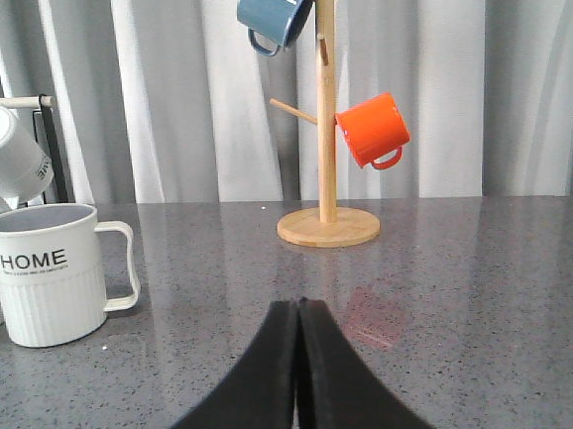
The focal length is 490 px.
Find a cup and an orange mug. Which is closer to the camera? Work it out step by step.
Cup: at (49, 273), depth ≈ 36.5 cm
Orange mug: at (374, 129), depth ≈ 55.2 cm
Compare the depths: 36.5 < 55.2
Closer: cup
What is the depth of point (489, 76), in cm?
70.4
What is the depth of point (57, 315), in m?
0.376
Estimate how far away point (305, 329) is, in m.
0.096
